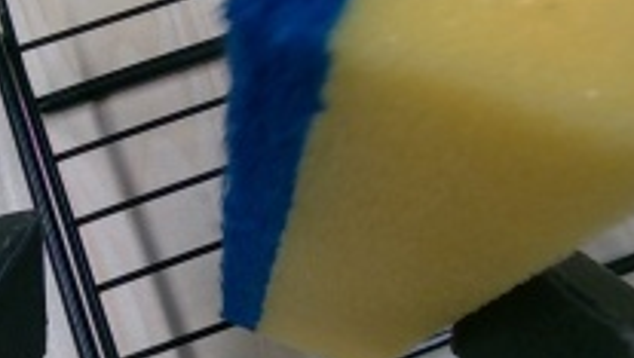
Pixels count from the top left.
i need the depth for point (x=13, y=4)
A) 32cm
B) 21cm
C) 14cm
B
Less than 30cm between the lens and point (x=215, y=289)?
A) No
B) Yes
B
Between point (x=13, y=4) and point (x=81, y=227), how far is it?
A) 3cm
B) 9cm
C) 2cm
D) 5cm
B
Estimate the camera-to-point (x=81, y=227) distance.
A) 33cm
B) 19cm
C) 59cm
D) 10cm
B
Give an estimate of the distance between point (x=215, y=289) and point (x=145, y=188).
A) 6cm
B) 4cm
B
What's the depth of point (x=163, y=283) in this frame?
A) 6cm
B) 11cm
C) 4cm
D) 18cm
D
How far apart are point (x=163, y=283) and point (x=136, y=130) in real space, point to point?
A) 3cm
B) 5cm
B
